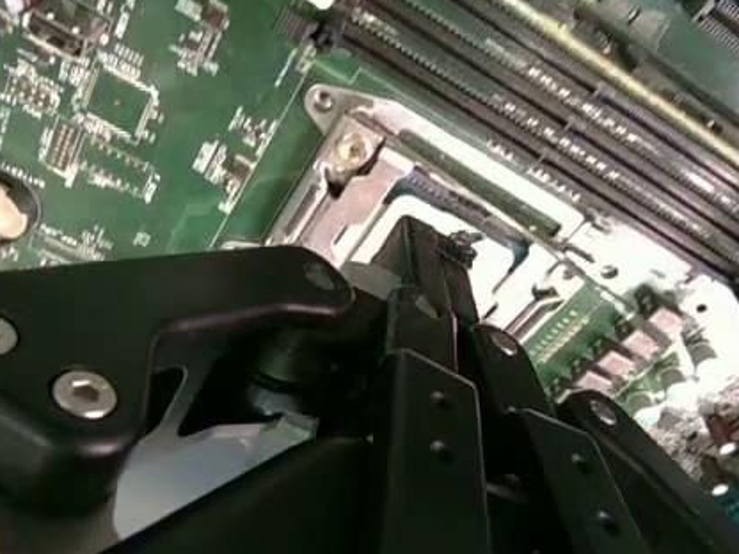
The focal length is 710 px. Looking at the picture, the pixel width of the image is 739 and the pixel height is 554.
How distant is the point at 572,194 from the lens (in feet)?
0.62

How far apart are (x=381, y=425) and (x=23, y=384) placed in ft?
0.13

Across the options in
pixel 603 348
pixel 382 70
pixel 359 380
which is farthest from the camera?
pixel 603 348

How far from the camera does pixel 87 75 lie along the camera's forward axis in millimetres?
181

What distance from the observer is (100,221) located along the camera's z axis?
0.679 ft

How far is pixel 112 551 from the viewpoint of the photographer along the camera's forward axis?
62 mm

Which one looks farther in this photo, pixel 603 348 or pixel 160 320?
pixel 603 348

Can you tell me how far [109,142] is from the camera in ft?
0.63

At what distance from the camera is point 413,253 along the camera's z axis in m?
0.14

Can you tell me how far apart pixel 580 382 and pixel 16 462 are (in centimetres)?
18.4

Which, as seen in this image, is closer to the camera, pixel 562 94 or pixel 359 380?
pixel 359 380

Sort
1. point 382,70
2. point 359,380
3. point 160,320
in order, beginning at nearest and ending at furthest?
point 160,320, point 359,380, point 382,70

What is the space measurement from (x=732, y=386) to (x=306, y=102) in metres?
0.16

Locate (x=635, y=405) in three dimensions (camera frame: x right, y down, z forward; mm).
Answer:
(87, 42, 227)

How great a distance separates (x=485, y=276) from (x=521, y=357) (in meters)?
0.07

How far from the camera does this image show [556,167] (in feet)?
0.59

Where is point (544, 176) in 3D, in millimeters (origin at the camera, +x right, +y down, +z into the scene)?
(46, -26, 187)

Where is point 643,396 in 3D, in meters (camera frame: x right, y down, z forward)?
(0.089, 0.039, 0.227)

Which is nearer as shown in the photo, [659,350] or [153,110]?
[153,110]

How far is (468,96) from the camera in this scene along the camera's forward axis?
6.75 inches

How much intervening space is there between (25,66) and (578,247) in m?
0.15

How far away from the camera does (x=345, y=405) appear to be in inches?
4.18

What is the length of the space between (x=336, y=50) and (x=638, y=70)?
7.2 centimetres
